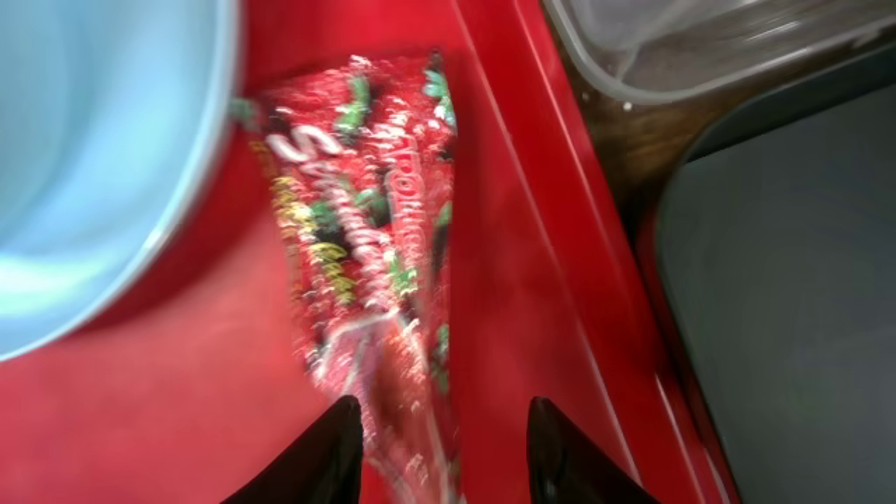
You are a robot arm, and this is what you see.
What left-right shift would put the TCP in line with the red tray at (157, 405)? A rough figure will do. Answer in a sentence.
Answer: Compared with the fingertips, the red tray at (157, 405) sits off to the side by 9 cm to the left.
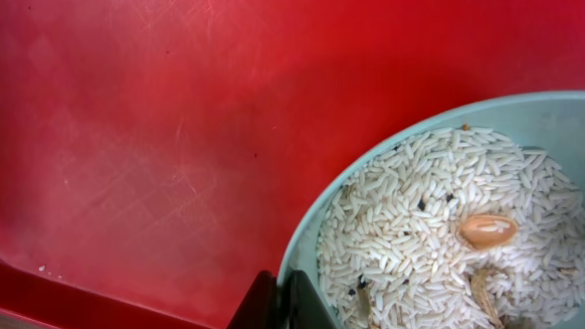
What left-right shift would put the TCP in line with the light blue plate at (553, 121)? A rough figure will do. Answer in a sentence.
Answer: Compared with the fingertips, the light blue plate at (553, 121) sits off to the side by 8 cm to the right.
